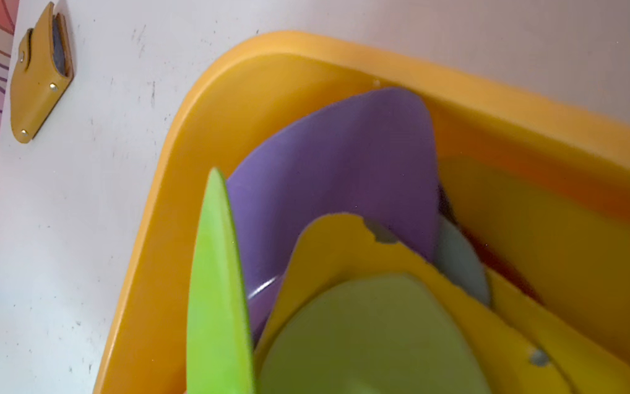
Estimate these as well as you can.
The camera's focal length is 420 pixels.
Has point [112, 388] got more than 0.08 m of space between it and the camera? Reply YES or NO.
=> YES.
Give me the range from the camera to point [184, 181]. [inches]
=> 6.3 in.
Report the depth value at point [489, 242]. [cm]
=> 10.6 cm.
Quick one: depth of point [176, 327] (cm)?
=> 18.5 cm.
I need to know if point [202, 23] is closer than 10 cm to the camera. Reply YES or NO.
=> NO.
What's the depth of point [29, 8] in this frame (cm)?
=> 42.1 cm.
